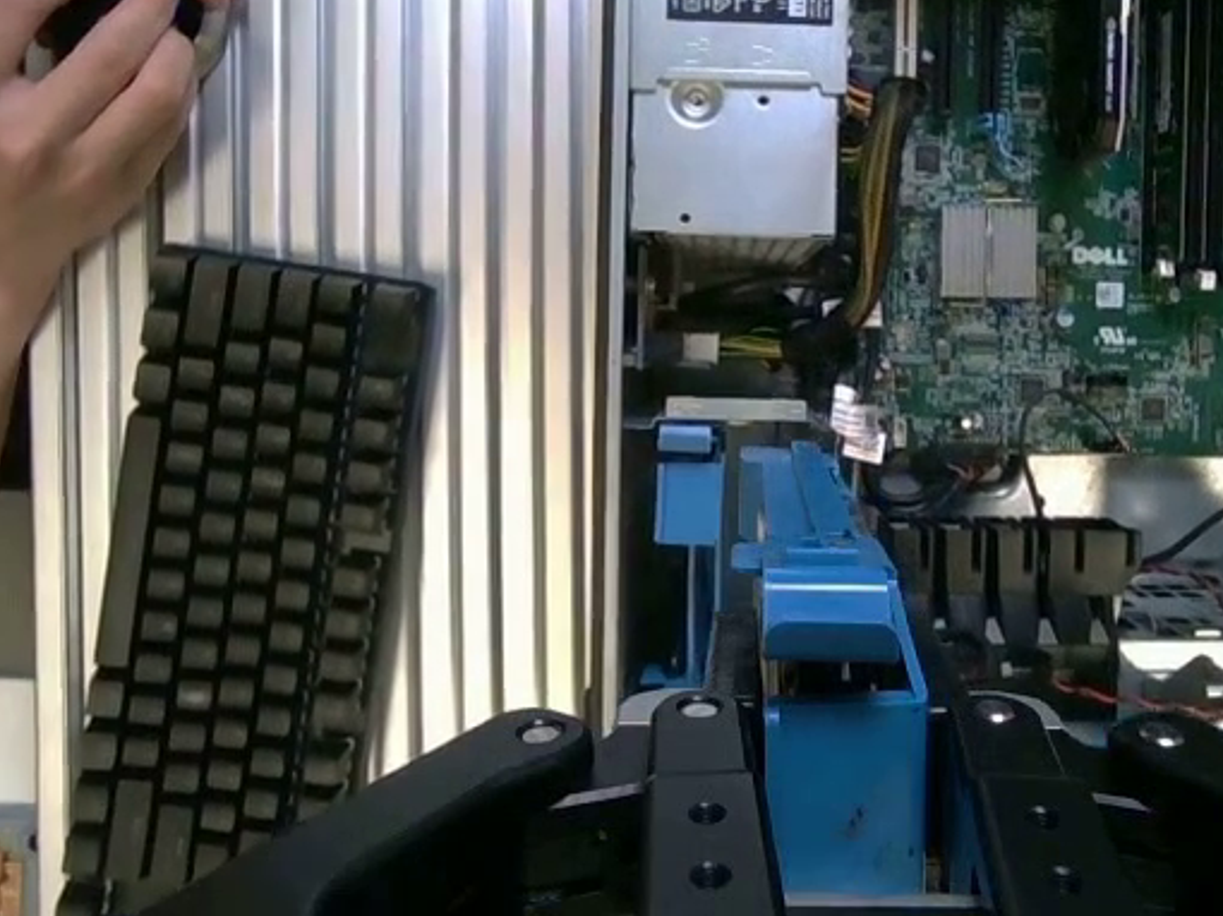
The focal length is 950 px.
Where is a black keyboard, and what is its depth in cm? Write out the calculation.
Position in the image: (276, 380)
Opposite edges: (106, 579), (377, 618)
Size in the image = √((377 − 106)² + (618 − 579)²) = 274 px
Actual size ≈ 12.0 cm
Distance from the camera = focal length × actual size / size in the image = 950 × 12.0 / 274 = 41.6 cm
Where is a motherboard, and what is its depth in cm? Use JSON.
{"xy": [1197, 205], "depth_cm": 43.7}
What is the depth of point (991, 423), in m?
0.443
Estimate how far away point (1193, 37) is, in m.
0.435
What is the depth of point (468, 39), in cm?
45.2
